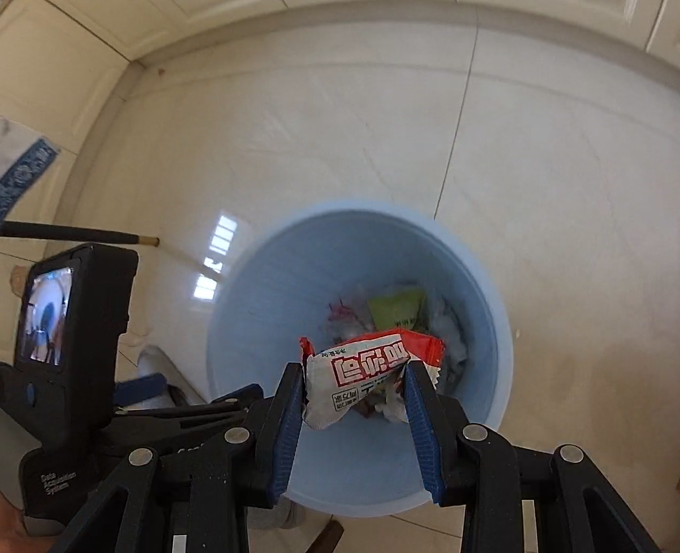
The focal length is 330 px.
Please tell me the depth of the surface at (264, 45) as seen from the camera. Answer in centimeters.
71.7 centimeters
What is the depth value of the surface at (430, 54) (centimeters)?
54.8 centimeters
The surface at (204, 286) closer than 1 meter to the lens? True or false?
true
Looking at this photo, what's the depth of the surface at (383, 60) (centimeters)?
58.1 centimeters
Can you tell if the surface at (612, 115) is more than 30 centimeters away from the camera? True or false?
true
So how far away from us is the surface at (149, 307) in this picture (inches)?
26.4 inches
